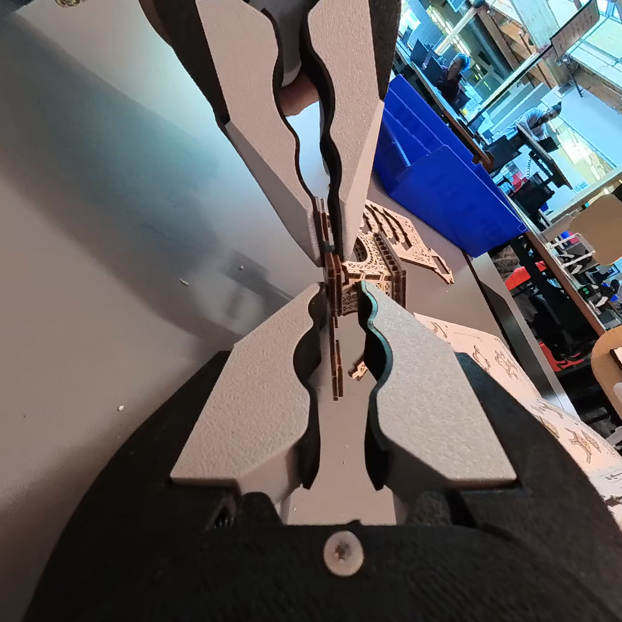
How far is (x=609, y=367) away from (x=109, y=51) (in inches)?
20.87

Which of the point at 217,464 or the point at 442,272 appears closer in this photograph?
the point at 217,464

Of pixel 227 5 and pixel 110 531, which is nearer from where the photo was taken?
pixel 110 531

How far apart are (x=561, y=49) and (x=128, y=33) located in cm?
371.3

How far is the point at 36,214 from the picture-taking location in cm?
15.9

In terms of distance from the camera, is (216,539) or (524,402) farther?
(524,402)

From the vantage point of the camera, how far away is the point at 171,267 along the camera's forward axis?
18.7 centimetres

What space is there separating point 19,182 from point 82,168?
0.108 ft

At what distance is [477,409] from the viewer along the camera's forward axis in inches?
2.89

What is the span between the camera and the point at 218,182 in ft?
0.832

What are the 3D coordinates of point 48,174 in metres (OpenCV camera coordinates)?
(-0.120, -0.063, 0.174)

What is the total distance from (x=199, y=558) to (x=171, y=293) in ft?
0.473

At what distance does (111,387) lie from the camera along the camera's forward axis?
0.138 meters

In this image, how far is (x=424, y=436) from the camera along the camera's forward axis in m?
0.069

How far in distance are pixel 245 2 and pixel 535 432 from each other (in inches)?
6.50

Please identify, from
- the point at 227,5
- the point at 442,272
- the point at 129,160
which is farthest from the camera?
the point at 442,272

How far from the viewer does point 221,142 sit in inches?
11.27

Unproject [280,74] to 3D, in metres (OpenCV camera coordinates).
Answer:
(-0.011, -0.093, 0.138)

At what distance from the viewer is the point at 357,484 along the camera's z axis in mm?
180

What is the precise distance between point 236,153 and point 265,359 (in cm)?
24.9

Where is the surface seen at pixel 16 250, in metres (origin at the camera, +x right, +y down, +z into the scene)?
(-0.113, -0.023, 0.146)

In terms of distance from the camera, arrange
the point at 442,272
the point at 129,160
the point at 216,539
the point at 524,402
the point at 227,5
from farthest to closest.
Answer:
1. the point at 442,272
2. the point at 524,402
3. the point at 129,160
4. the point at 227,5
5. the point at 216,539

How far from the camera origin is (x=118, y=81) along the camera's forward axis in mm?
246
